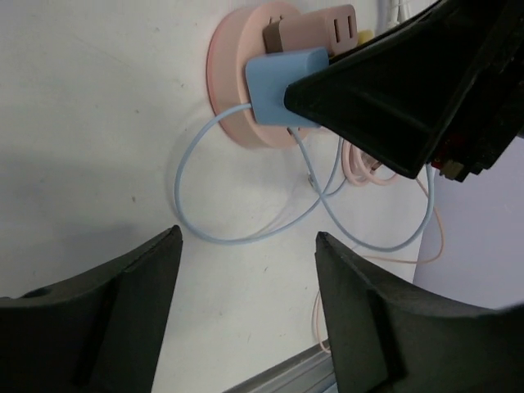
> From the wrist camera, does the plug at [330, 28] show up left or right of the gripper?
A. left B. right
B
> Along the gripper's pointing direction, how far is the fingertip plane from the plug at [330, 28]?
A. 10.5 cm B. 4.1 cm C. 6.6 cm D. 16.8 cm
A
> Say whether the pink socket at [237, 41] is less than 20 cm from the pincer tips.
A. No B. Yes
B
